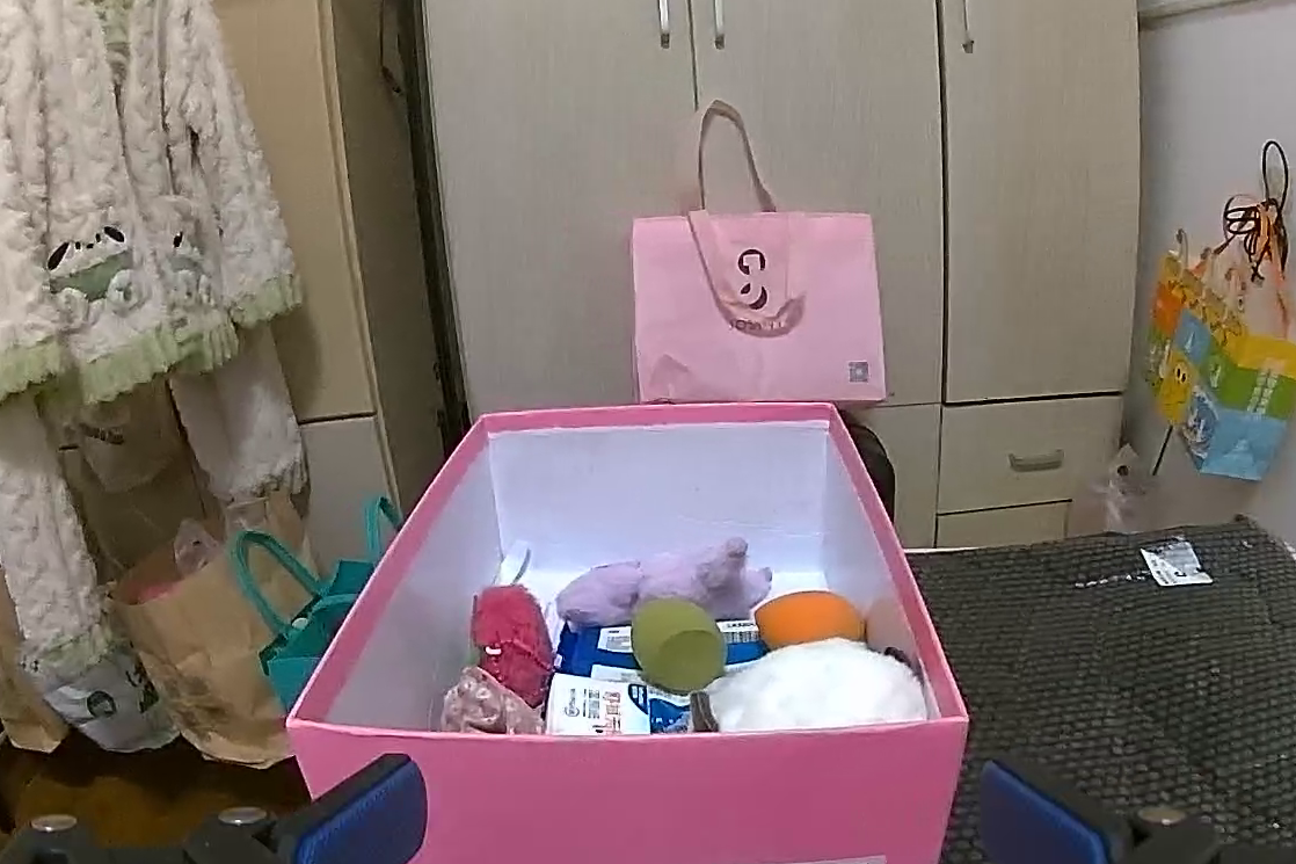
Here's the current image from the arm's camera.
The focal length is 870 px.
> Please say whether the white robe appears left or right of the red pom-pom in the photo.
left
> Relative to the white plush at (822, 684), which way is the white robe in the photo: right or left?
left
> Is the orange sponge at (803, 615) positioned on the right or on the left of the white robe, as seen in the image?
right
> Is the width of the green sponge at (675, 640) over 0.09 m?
no
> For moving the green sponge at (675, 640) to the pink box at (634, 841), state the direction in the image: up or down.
down
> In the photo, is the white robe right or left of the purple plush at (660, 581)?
left
